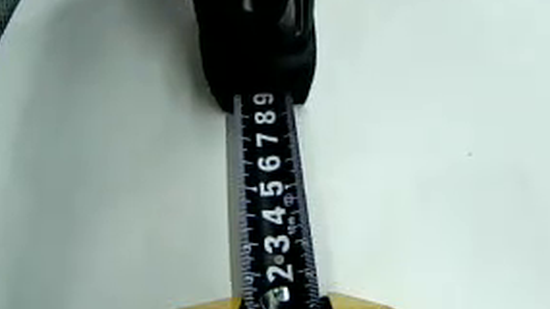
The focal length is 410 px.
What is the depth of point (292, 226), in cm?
13.1
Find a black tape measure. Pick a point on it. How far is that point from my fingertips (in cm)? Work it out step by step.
Where the fingertips would meet: pixel (284, 295), depth ≈ 12.5 cm
Black tape measure: pixel (276, 236), depth ≈ 13.0 cm
Ahead = object depth - fingertip depth = 13.0 - 12.5 = 0.5 cm
Right of the fingertips ≈ -0.3 cm
Down from the fingertips ≈ -2.0 cm
Total distance = √(ahead² + right² + down²) = √(0.5² + (-0.3)² + (-2.0)²) = 2.1 cm
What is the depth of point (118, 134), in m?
0.17
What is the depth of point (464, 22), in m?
0.20
